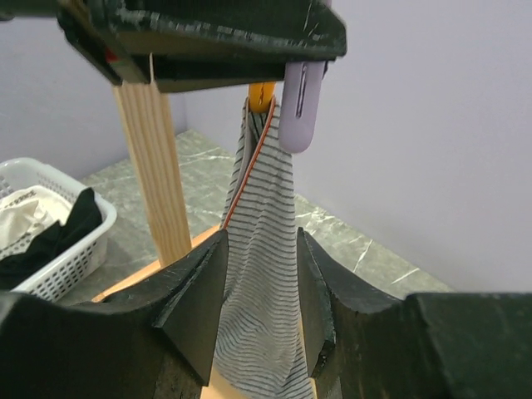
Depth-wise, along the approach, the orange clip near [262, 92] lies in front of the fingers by 10.1cm.
